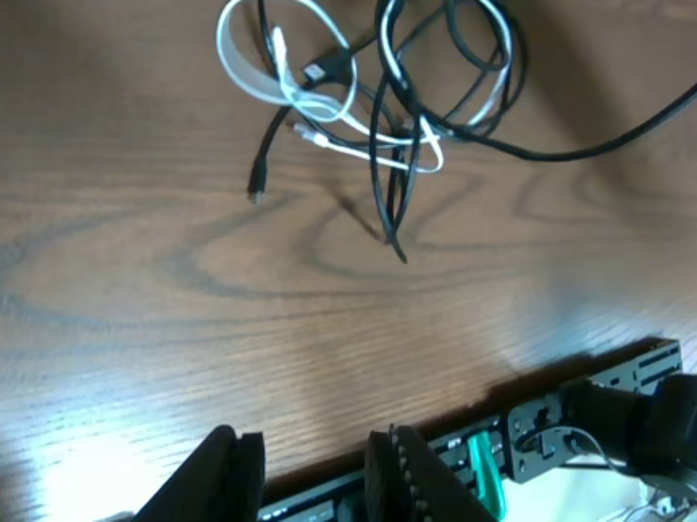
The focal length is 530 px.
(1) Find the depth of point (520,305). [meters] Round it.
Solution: Looks like 0.51 meters.
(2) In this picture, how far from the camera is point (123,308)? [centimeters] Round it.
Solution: Close to 32 centimeters.
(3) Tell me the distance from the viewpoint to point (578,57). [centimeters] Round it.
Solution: About 57 centimeters.
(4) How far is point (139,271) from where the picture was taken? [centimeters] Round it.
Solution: I'd estimate 32 centimeters.
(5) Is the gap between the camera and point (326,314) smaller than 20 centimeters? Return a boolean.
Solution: False
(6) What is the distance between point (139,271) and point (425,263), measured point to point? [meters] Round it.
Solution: I'd say 0.23 meters.
